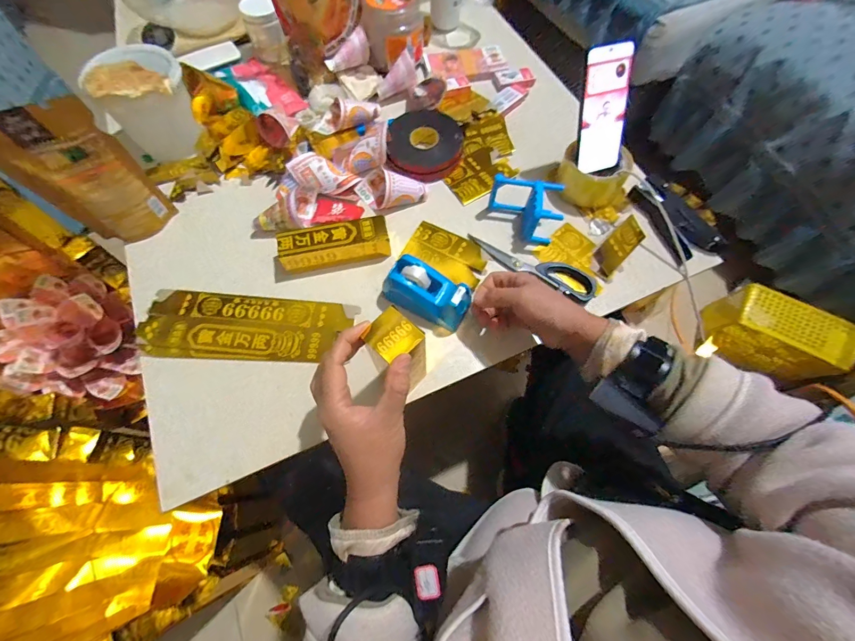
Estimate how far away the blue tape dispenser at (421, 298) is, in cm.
47.2
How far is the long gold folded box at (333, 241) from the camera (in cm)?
50.9
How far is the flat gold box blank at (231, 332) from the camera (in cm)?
47.7
